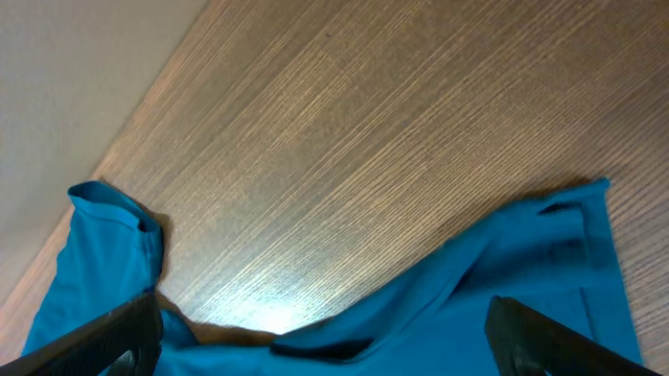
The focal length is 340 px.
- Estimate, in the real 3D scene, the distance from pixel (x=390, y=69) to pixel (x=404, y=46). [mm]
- 19 mm
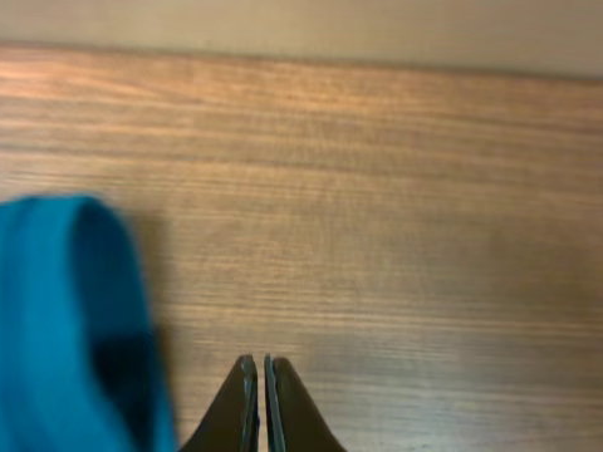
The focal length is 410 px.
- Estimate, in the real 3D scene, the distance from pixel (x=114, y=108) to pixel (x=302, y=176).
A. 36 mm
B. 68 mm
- B. 68 mm
